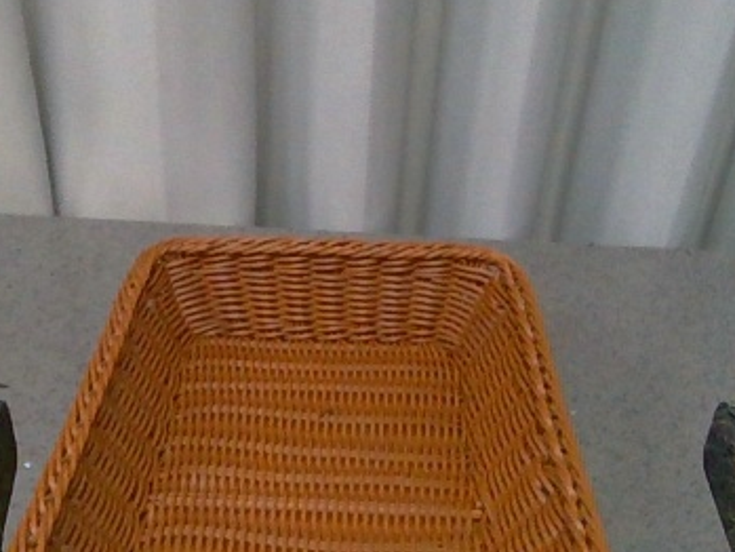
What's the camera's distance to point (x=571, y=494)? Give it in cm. About 38.2cm
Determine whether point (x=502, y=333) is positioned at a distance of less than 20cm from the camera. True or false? False
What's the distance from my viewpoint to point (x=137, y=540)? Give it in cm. About 40.5cm
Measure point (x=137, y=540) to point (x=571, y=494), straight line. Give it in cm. About 20.4cm
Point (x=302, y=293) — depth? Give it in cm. About 54.4cm
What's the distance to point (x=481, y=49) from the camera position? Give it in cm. About 63.8cm
